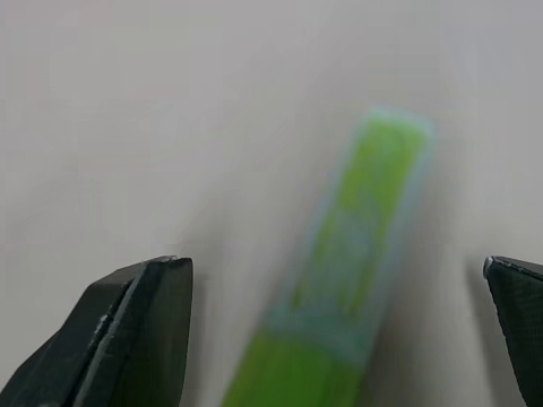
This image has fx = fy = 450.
What's the depth of the spot at <414, 244> in this frame in inches? Reply in plain English.
In this image, the depth of the spot at <414, 244> is roughly 4.3 in.

What is the distance between the camera and the highlighter at <322, 339> in inches? Reply in plain English.
The camera is separated from the highlighter at <322, 339> by 3.8 in.

Is the spot at <371, 110> at a shallower depth than the spot at <425, 313>?
No

Kindly provide the distance between the highlighter at <322, 339> and the spot at <371, 110>. Answer in inches. Reply in plain English.
Straight-line distance, the highlighter at <322, 339> to the spot at <371, 110>: 2.8 in.

How far do you reckon the spot at <170, 216> is from the spot at <414, 244> in inches? Reply in plain English.
A string stretched from the spot at <170, 216> to the spot at <414, 244> would measure 2.5 in.

